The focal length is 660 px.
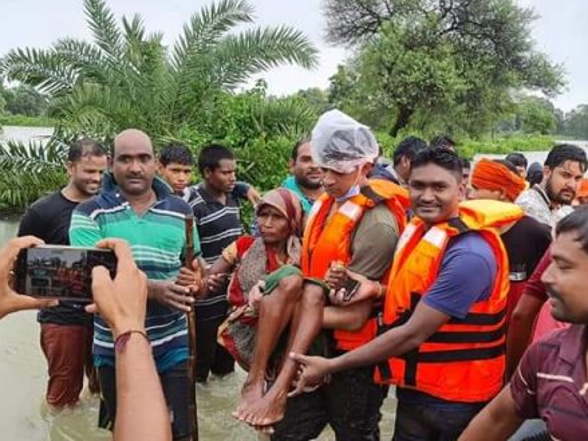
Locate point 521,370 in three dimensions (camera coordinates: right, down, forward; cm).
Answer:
(63, 42, 178)

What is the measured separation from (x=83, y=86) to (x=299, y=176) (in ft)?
24.4

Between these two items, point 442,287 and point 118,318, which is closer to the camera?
point 118,318

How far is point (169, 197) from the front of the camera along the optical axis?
3.52 meters

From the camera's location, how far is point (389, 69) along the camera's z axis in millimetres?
25561

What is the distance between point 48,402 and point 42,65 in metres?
7.84

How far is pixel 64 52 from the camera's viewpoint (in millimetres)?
11530

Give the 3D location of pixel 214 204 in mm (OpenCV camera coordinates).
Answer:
(-604, -124, 5183)

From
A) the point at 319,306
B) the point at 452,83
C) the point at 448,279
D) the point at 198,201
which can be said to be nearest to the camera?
the point at 448,279

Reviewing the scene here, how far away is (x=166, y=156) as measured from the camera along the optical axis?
17.3 feet

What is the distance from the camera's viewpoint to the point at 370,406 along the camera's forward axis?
10.3 ft

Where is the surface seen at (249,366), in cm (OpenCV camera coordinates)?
(-21, 72, 327)

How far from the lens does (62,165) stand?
1224cm

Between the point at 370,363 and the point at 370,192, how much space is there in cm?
77

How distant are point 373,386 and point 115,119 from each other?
9.05 meters

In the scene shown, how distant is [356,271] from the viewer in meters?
2.95

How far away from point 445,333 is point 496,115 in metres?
27.1

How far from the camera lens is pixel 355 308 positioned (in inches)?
116

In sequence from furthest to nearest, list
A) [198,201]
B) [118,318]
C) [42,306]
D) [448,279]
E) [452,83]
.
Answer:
[452,83], [198,201], [448,279], [42,306], [118,318]

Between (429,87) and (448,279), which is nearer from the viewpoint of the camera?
(448,279)

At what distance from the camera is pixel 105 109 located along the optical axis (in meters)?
10.9

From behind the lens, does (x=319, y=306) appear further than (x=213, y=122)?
No

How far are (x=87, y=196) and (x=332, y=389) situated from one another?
2285mm
